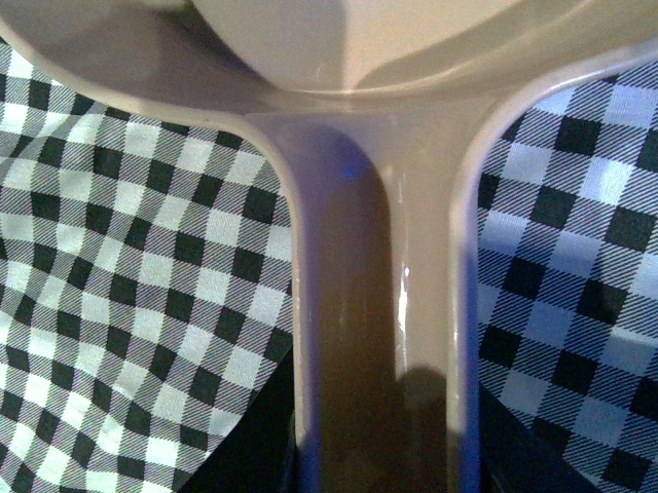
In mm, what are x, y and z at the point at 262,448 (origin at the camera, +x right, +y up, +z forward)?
(-10, -30, 62)

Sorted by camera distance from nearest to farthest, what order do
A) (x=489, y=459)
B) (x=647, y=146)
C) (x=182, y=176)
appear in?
(x=489, y=459), (x=647, y=146), (x=182, y=176)

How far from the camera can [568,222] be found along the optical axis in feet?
0.372

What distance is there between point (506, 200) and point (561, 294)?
0.100ft

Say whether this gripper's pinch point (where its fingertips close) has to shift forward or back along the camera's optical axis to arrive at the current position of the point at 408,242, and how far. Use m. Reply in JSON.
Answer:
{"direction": "back", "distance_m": 0.022}

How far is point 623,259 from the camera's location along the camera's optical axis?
0.110 metres

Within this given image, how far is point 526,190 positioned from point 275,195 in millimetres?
75

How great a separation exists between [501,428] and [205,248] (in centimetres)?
10.3

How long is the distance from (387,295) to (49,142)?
0.473ft

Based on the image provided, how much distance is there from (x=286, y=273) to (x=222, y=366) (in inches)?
1.53

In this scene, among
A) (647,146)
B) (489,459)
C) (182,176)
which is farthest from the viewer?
(182,176)

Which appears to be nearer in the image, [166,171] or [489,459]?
[489,459]

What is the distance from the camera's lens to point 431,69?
0.385 ft

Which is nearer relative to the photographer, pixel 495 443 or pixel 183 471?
pixel 495 443

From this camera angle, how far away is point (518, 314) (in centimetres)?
11.7

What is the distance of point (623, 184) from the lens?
11.0 cm

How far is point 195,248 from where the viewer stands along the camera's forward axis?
0.452ft

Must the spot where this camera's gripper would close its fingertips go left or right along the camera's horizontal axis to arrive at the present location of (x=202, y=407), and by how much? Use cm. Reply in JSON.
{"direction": "left", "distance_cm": 5.2}

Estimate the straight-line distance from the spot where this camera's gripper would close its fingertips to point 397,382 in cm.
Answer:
2.3

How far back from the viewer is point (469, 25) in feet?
0.383

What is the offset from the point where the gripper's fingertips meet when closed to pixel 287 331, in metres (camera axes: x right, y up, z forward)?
(-0.022, -0.004, 0.029)

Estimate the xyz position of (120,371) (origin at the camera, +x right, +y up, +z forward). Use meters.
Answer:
(-0.074, -0.043, 0.146)

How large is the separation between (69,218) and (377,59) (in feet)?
0.401

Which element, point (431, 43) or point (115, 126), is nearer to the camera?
point (431, 43)

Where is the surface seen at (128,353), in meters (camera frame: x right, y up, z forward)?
(-0.071, -0.036, 0.145)

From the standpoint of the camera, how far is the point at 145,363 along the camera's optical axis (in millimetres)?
143

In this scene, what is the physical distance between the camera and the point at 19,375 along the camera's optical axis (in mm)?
159
